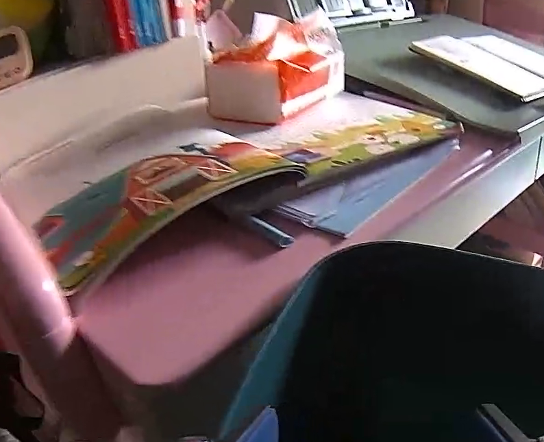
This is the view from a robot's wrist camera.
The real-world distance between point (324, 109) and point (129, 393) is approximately 35 cm.
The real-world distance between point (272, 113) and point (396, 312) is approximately 23 cm.
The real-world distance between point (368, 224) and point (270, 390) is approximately 15 cm.
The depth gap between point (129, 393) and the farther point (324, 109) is 25 cm.
